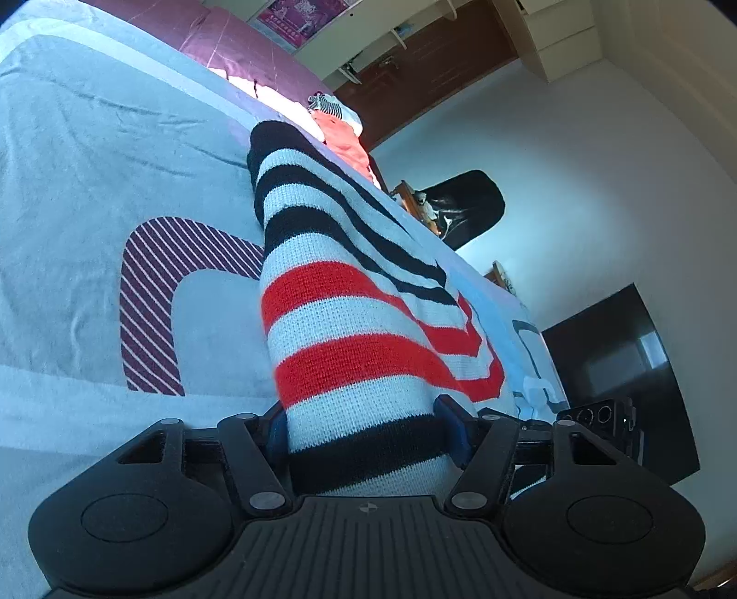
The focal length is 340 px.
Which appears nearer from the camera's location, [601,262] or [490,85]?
[601,262]

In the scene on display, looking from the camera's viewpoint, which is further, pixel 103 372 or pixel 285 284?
pixel 285 284

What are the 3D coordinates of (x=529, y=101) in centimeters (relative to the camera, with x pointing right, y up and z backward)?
(149.5, 207.4, -251.7)

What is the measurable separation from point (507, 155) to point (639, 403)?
88.53 inches

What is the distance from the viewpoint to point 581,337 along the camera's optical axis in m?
1.799

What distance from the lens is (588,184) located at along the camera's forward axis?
7.134 ft

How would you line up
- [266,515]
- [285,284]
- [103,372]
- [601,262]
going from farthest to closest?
[601,262]
[285,284]
[103,372]
[266,515]

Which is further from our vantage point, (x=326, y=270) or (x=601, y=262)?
(x=601, y=262)

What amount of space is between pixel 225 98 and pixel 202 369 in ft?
0.703

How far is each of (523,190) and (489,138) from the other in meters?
0.667

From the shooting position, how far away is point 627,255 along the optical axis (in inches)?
76.81

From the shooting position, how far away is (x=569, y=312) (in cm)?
217.7

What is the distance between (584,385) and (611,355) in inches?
9.71

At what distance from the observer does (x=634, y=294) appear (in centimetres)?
160.9

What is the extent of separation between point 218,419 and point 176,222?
90 mm

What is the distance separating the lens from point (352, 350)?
0.125 m

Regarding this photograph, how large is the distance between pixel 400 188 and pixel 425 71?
1370 mm

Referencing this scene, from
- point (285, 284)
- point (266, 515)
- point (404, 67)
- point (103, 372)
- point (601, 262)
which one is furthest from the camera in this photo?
point (404, 67)

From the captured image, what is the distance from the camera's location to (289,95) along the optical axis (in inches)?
41.97

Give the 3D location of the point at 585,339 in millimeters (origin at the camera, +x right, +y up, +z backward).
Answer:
(1290, -105, -1784)

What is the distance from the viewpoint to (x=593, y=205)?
2141 millimetres

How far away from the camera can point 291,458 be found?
11.1cm

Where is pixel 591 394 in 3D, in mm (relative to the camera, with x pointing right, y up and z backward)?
(1325, -434, -1737)
